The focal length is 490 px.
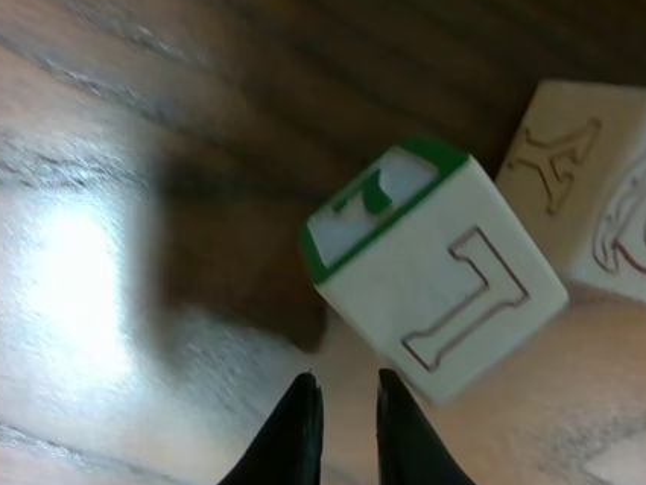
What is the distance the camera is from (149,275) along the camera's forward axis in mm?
98

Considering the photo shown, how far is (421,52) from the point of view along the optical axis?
9.1cm

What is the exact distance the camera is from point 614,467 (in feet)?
0.446

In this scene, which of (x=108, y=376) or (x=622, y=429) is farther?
(x=622, y=429)

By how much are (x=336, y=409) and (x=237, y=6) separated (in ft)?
0.285

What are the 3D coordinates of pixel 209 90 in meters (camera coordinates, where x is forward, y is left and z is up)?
(0.088, 0.020, 0.027)

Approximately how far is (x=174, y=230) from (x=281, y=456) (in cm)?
4.9

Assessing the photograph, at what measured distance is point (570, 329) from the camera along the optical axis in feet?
0.386

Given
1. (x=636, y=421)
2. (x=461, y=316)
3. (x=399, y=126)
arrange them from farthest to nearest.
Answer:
(x=636, y=421), (x=399, y=126), (x=461, y=316)

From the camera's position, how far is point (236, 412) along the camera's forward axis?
0.365 feet

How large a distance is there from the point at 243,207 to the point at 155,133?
0.068ft

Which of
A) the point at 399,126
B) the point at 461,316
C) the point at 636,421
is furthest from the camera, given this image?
the point at 636,421

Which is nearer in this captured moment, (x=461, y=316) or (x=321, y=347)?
(x=461, y=316)

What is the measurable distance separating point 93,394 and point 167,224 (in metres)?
0.041

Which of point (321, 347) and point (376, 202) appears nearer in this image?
point (376, 202)

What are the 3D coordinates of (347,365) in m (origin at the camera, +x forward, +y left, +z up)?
(0.111, -0.006, -0.028)

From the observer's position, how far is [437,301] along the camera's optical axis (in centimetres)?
7.3

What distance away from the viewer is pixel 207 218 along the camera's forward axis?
3.76 inches

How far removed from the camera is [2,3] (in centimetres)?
7.9

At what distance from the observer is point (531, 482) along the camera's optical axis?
133 millimetres

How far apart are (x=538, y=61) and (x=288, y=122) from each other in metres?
0.051

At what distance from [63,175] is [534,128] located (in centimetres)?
8.7

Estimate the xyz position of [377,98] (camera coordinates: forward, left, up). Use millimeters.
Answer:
(92, -10, 27)
